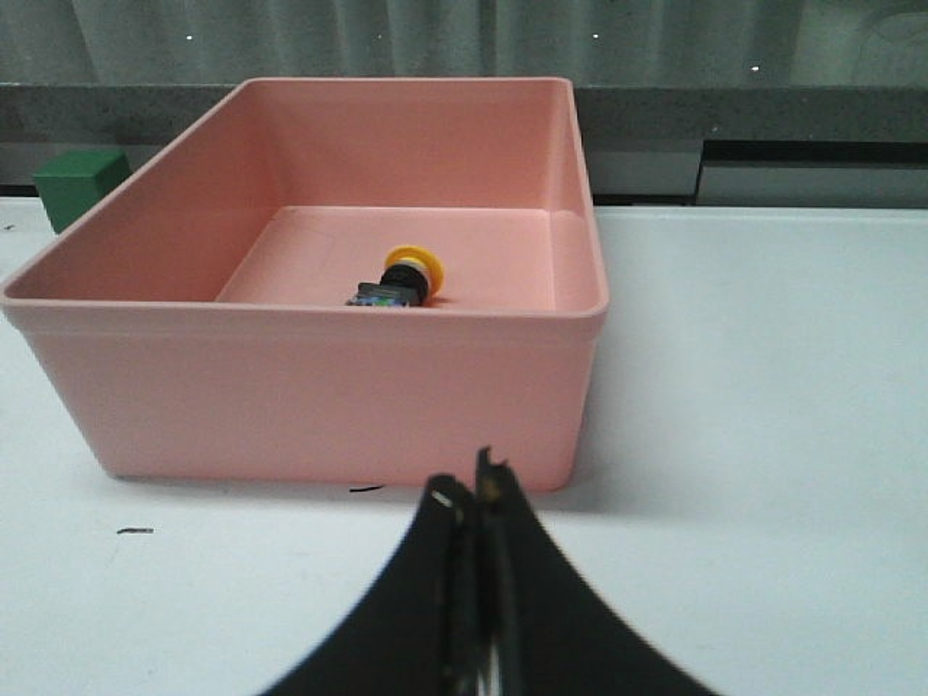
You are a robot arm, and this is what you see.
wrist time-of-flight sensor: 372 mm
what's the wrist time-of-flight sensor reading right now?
it's reading 372 mm.
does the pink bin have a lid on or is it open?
open at the top
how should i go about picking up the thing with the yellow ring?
reach down into the pink bin from above and grip it gently around its black middle, keeping clear of the bin walls.
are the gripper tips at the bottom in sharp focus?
no, the dark gripper tips look blurry.
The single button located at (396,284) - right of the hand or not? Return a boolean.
False
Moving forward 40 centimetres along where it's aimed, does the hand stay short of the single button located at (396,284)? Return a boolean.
False
